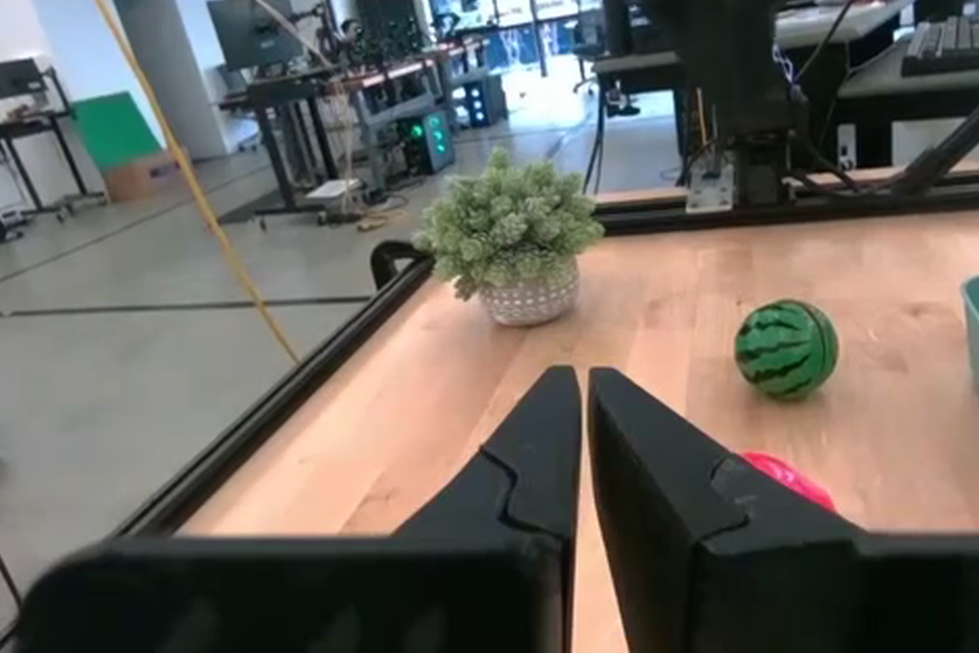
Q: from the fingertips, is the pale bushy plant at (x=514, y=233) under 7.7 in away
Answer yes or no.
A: no
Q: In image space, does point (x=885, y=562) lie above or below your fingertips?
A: below
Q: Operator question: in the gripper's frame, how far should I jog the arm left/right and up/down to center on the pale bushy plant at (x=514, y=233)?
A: left 0.8 in, down 3.4 in
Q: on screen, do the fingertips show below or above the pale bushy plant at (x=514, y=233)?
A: below
